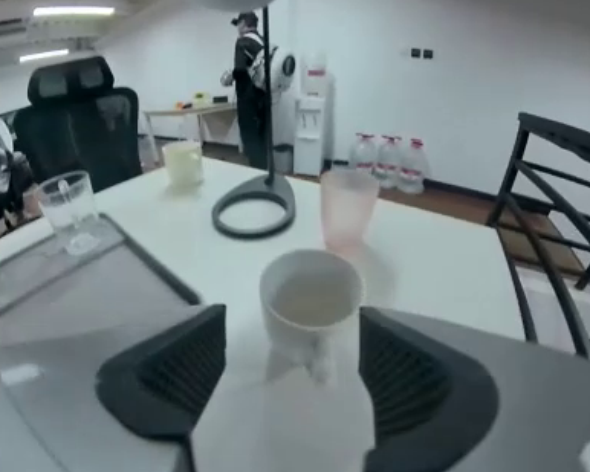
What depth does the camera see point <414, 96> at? 1781mm.
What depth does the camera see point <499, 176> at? 1767mm.
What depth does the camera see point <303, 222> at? 386mm.
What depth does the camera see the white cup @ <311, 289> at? 212mm.
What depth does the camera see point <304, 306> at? 220mm.
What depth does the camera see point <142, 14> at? 2273mm.
